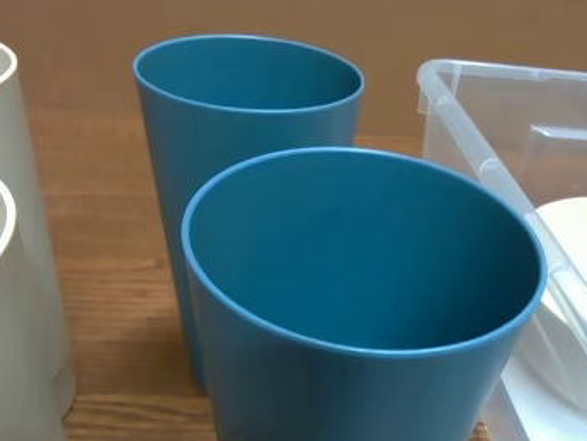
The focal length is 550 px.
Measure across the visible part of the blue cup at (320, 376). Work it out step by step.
Real size ~ 7.8 cm
Edges: (212, 395), (514, 342)
Apparent size = sqrt((514 - 212)**2 + (395 - 342)**2) = 307 px
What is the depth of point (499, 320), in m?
0.168
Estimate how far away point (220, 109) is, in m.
0.187
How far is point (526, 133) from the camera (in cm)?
40.5
